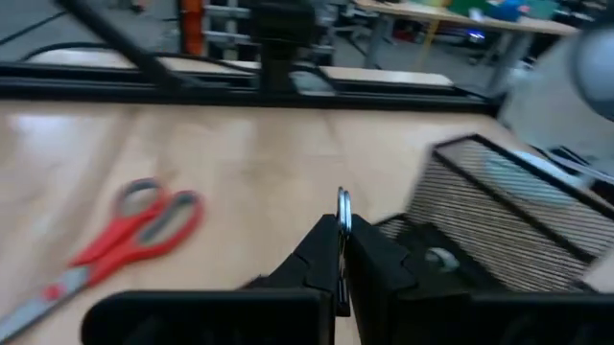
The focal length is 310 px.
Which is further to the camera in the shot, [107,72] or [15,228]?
[107,72]

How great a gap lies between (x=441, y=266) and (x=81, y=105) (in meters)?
0.426

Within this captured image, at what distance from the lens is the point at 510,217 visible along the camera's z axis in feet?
0.557

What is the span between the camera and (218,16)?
5.675 ft

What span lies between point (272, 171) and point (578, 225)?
0.243m

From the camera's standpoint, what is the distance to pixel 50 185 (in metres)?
0.264

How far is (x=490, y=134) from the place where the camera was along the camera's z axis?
1.498 ft

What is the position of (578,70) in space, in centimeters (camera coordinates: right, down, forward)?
(21.7, -8.4, 24.7)

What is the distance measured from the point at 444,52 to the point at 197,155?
13.084 ft

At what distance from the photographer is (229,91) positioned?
0.411 metres

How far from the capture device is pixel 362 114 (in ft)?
1.489

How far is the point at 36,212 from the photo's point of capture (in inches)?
9.48

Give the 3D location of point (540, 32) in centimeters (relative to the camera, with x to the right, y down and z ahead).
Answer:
(156.8, -96.4, 207.1)

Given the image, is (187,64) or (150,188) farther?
(187,64)

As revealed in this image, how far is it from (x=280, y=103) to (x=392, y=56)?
3.168 m

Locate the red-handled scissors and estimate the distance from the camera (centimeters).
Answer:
(126, 235), 22.3 centimeters

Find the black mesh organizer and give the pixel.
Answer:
(499, 207)

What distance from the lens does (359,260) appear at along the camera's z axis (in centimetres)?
8.2

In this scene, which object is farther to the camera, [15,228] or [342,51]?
[342,51]
